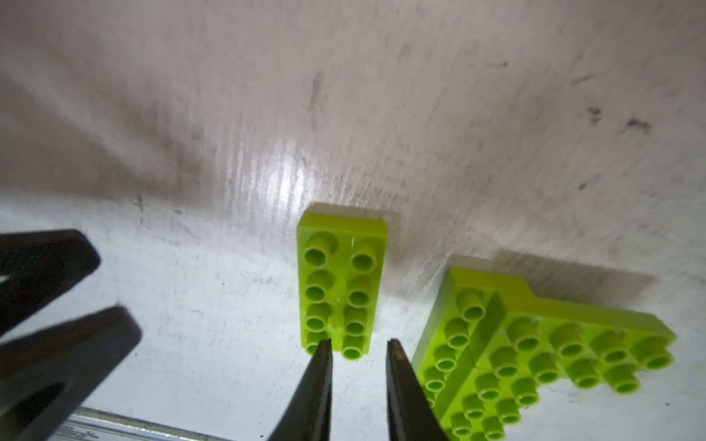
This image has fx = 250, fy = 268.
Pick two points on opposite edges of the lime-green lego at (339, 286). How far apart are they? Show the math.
Real span ≈ 3.1 cm
Edges: (299, 282), (378, 291)
Span in pixels = √((378 - 299)² + (291 - 282)²) = 80 px
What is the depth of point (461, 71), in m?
0.072
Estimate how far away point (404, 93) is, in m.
0.074
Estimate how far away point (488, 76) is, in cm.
7.2
